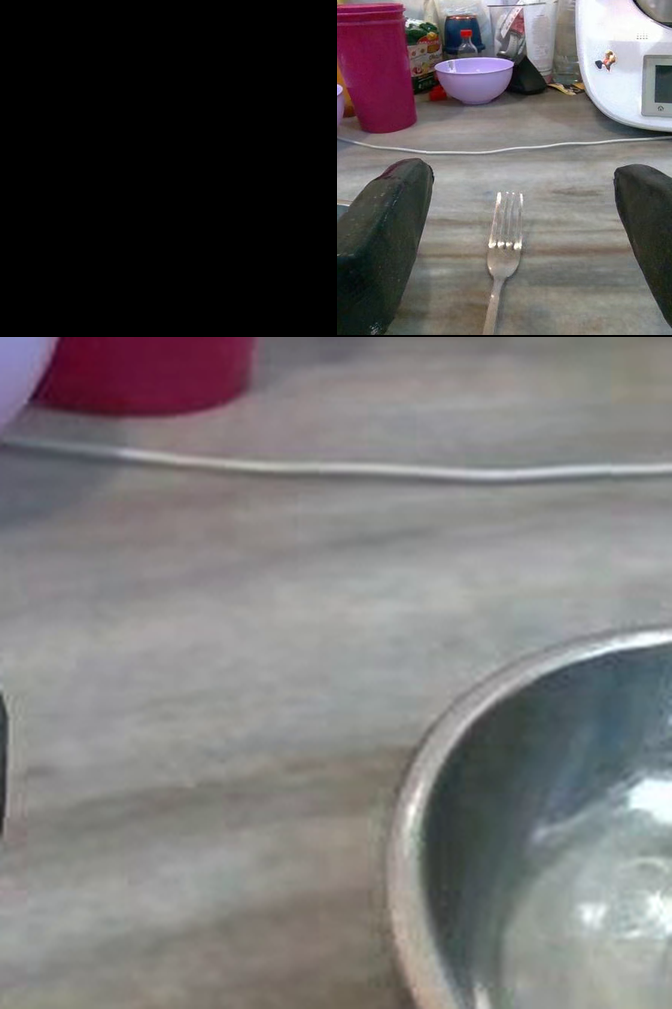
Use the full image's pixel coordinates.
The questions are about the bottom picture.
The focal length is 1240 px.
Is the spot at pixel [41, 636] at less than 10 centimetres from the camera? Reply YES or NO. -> NO
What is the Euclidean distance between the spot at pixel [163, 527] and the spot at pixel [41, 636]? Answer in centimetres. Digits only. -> 6.3
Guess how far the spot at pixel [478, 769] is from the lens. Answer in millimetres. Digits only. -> 201
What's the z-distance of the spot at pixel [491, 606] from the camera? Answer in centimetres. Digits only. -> 30.2
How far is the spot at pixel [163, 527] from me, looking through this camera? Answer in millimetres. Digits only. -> 321
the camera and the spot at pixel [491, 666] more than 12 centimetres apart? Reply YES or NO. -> YES
